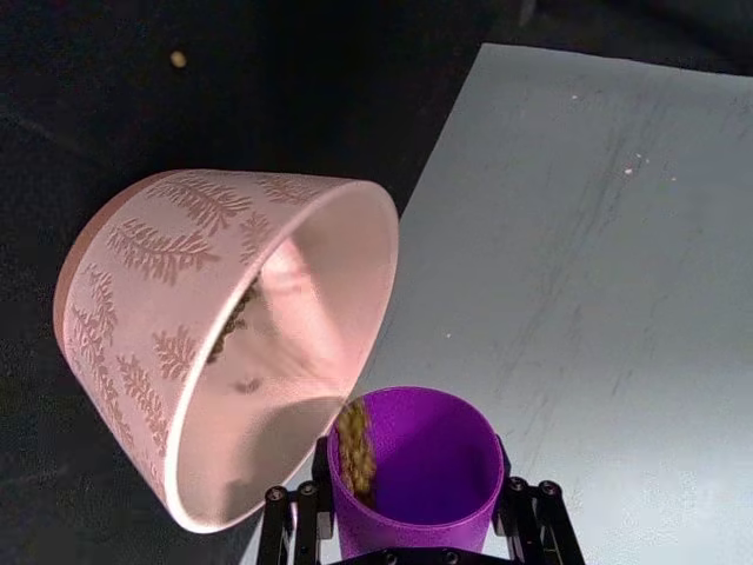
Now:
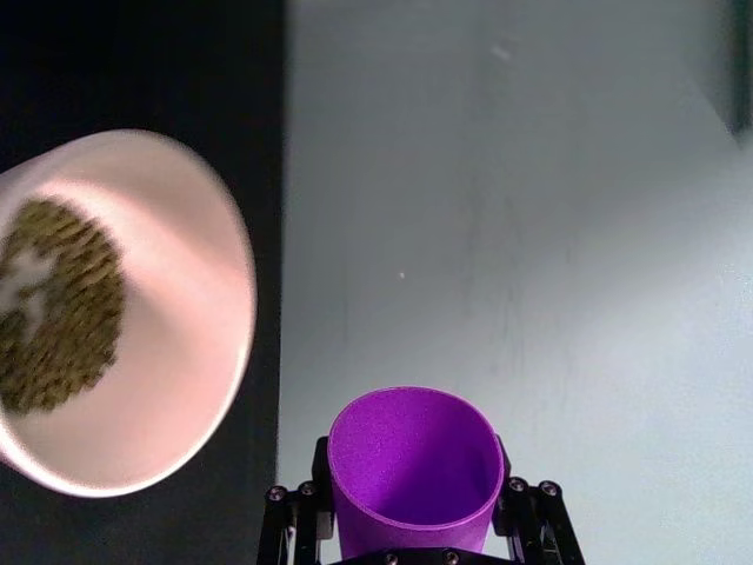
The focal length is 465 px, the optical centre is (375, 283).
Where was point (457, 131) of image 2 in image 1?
[555, 224]
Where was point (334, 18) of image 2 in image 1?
[482, 72]
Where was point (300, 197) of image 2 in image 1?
hidden
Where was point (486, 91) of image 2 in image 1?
[599, 199]
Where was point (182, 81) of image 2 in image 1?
[369, 107]
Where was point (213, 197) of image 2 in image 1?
[388, 252]
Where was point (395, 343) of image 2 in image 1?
hidden
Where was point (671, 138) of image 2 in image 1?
out of view
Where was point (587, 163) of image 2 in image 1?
[670, 307]
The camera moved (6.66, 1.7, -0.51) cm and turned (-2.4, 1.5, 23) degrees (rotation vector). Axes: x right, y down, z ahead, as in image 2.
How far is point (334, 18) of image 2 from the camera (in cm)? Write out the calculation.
Match in image 1: (482, 72)
Lens distortion: small
Without the rotation = (482, 72) rotated by (2.4, -1.5, -23) degrees = (375, 26)
Parallax in x = 375 - 334 = 41 px
Pixels from centre = 375 - 375 = 0 px
Depth = (focal length * move right - pixels from centre * move ahead) / parallax = (465 * 6.66 - 0 * (-0.51)) / 41 = (3096.9 - 0) / 41 = 3096.9 / 41 = 75.5 cm
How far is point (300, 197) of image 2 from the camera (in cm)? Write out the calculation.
Match in image 1: hidden, so can't triangulate
Estimated depth ~ 75.4 cm
